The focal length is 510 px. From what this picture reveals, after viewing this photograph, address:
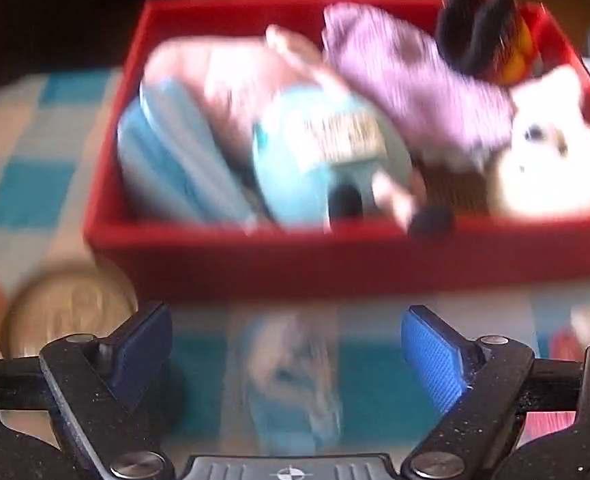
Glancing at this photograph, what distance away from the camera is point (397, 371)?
246 millimetres

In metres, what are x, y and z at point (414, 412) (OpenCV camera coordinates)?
(0.058, 0.085, 0.235)

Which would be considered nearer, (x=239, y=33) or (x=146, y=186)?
(x=146, y=186)

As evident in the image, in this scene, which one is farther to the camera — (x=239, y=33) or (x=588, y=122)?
(x=239, y=33)

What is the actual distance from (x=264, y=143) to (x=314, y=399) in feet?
0.401

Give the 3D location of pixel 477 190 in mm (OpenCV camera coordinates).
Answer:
(106, -27, 282)

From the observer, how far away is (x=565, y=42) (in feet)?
0.933

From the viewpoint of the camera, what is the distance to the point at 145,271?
0.227 metres

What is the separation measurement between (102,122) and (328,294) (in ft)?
0.654

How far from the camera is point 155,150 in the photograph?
239 mm

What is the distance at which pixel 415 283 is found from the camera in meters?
0.250

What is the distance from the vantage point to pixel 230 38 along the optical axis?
1.041ft

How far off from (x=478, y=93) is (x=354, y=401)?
177 mm

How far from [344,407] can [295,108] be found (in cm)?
14.5

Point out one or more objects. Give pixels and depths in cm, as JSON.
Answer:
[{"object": "checked table", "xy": [33, 173], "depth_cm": 30.3}, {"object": "red box", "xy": [360, 262], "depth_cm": 22.7}, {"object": "can", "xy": [67, 310], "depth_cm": 16.0}]

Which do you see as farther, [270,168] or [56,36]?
[56,36]

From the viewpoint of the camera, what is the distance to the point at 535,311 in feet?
0.860

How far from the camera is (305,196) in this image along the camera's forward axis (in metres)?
0.223
